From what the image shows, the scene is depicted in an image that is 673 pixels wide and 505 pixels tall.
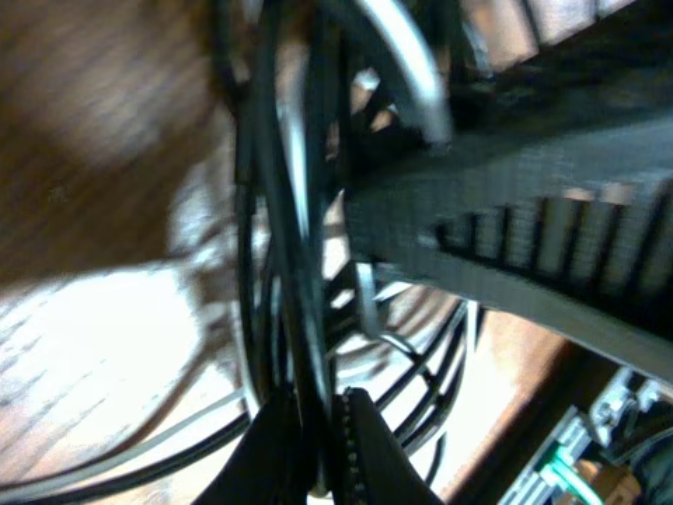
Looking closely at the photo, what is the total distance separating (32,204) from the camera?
97mm

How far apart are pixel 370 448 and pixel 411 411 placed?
14.6 cm

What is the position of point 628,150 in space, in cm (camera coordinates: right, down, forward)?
(3.2, -1.1, 5.1)

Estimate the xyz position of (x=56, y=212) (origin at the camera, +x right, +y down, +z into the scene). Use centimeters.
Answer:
(-6.3, -0.9, 10.0)

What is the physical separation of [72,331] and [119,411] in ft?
0.10

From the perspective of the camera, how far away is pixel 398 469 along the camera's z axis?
2.42 inches

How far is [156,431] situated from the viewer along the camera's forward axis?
135 millimetres

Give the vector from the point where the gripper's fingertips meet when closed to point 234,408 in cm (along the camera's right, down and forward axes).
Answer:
(-3.0, 1.8, 5.5)

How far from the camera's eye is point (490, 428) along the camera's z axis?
10.39 inches

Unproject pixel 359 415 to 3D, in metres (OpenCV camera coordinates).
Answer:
(0.004, 0.028, 0.077)

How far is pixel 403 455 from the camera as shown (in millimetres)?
66

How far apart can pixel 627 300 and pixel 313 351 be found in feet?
0.17

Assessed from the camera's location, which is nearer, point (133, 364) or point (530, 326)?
point (133, 364)

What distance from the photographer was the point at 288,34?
115mm

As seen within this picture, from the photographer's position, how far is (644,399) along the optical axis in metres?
0.29

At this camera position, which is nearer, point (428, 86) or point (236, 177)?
point (428, 86)

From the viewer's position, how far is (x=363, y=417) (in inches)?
3.05

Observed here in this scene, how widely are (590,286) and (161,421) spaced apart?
120 millimetres

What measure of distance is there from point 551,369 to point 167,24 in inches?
10.92

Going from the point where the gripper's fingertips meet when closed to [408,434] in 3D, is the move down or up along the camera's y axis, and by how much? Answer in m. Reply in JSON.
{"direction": "down", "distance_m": 0.046}

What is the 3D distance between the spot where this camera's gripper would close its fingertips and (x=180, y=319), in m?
0.05

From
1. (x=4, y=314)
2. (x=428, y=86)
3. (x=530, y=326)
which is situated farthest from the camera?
(x=530, y=326)

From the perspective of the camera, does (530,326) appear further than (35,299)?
Yes

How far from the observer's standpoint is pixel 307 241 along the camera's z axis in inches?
3.32

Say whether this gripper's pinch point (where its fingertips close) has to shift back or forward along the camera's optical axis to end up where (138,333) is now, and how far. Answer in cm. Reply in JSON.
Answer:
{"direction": "forward", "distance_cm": 2.6}

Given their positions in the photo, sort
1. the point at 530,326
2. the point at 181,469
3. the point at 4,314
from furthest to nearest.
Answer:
the point at 530,326
the point at 181,469
the point at 4,314

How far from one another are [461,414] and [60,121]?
0.726 ft
